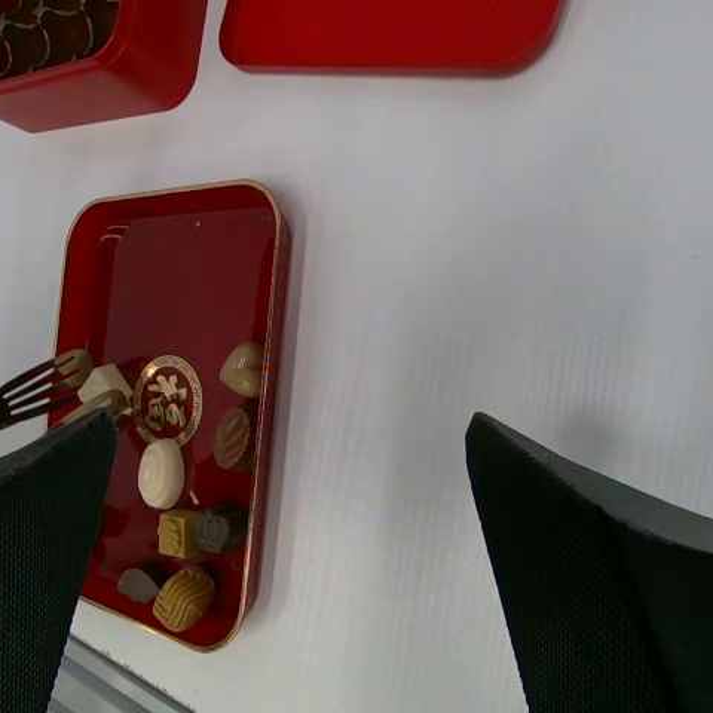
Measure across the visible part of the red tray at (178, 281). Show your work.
True size ≈ 23.7 cm
Edges: (131, 620), (172, 190)
Apparent size = √((172 - 131)² + (620 - 190)²) = 432 px
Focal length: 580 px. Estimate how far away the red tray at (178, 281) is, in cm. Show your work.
Depth = focal length × true size / apparent size = 580 × 23.7 / 432 = 31.8 cm
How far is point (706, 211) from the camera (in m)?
0.207
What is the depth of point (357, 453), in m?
0.272
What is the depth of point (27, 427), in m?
0.407
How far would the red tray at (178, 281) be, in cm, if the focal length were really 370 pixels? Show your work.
Depth = focal length × true size / apparent size = 370 × 23.7 / 432 = 20.3 cm
